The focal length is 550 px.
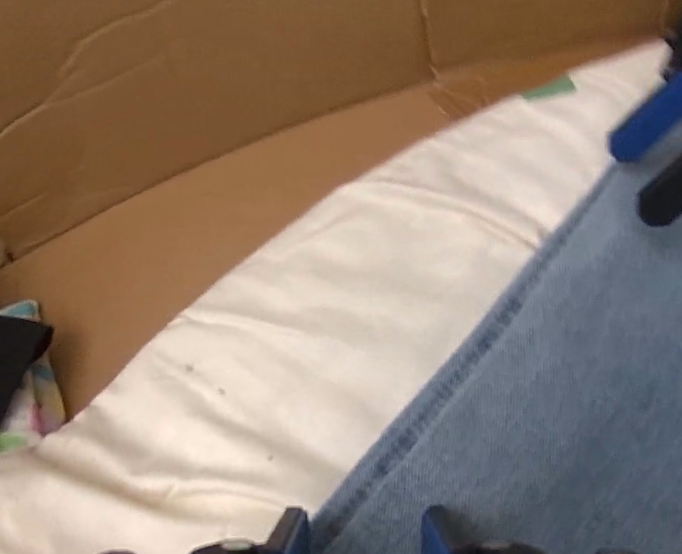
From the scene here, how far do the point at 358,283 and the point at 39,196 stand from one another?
0.801 feet

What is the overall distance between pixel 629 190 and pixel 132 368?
23.9cm

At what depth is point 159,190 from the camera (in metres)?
0.339

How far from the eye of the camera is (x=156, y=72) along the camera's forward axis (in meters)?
0.330

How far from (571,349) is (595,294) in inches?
1.07

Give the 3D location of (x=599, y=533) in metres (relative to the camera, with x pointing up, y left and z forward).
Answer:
(-0.080, -0.084, 0.149)

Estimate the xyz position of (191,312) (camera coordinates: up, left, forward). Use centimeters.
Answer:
(-1.5, 6.9, 24.6)

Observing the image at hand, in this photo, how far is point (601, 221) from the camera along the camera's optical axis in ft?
0.711

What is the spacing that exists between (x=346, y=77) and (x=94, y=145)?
18.2 centimetres

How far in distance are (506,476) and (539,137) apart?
19.2cm

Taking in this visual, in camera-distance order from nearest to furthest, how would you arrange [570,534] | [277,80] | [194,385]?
[570,534]
[194,385]
[277,80]

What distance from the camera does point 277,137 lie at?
13.60 inches

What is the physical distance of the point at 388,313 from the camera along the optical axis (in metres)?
0.228

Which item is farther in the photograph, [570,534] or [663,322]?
[663,322]

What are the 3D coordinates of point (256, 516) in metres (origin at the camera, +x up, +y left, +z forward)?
(-0.086, 0.032, 0.185)

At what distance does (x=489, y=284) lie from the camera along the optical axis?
230 mm

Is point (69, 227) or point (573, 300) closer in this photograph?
point (573, 300)

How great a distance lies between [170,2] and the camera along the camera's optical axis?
0.302 metres

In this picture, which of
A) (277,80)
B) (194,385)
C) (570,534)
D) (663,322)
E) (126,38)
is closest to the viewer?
(570,534)

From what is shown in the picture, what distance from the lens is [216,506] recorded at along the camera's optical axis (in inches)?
7.47

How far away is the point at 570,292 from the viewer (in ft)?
0.653

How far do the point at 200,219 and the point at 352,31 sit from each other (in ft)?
0.578

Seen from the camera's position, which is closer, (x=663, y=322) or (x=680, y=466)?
(x=680, y=466)
